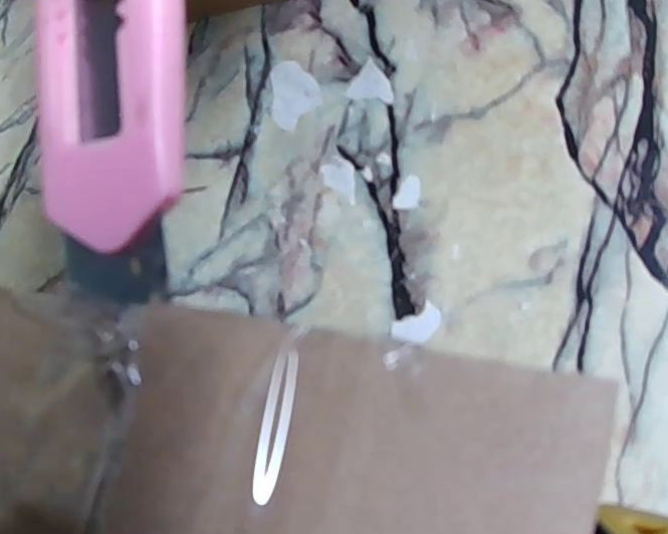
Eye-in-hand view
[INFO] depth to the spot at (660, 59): 26 centimetres
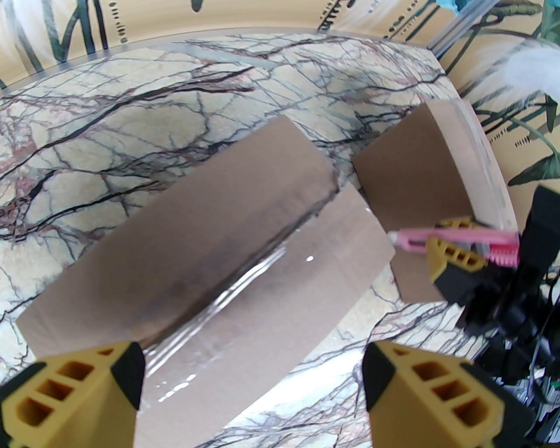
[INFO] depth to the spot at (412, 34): 55 centimetres
